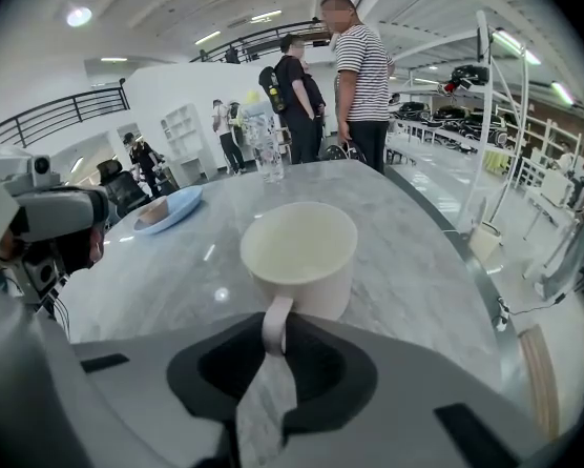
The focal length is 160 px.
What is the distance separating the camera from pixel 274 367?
0.119 meters

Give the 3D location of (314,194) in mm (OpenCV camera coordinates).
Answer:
(51, -89, 346)

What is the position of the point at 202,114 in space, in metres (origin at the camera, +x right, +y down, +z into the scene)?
(-2.092, -2.897, 2.909)

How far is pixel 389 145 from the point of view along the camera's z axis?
2.227 meters

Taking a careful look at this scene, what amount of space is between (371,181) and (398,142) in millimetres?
2926

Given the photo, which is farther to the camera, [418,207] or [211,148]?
[211,148]

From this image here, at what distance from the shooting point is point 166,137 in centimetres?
304.7

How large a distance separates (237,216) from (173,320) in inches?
9.19

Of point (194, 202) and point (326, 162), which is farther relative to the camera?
point (326, 162)

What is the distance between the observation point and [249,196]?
401 mm

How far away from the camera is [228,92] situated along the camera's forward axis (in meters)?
2.660

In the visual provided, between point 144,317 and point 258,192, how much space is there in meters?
0.362

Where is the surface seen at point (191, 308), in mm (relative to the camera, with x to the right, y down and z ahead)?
(-130, 99, 173)

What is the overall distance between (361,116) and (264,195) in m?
0.908

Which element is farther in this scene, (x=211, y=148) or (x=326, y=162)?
(x=211, y=148)

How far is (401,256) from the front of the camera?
185 millimetres

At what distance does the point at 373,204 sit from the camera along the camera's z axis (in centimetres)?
27.9

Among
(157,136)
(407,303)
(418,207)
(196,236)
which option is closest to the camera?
(407,303)

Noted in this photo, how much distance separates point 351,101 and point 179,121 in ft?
13.855

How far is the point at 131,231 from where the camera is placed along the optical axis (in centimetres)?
41.3

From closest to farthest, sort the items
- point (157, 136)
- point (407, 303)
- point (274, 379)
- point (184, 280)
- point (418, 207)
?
point (274, 379) < point (407, 303) < point (184, 280) < point (418, 207) < point (157, 136)

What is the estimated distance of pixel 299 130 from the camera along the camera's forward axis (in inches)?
60.43

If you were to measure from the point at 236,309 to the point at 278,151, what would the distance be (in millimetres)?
396
